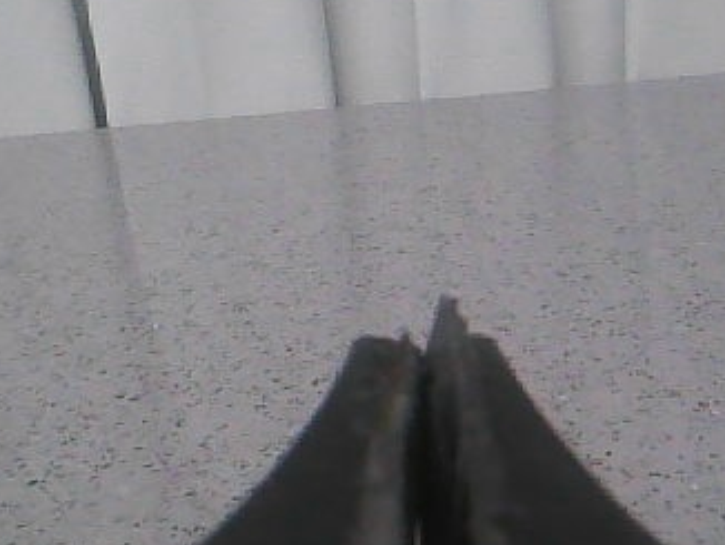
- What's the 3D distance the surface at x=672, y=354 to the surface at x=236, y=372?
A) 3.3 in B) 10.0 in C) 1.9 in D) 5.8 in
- D
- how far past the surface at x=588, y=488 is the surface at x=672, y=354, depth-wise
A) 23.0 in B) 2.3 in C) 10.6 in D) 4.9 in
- C
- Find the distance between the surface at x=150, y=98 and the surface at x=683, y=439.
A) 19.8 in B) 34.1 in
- A
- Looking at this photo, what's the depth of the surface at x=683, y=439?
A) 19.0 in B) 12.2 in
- B
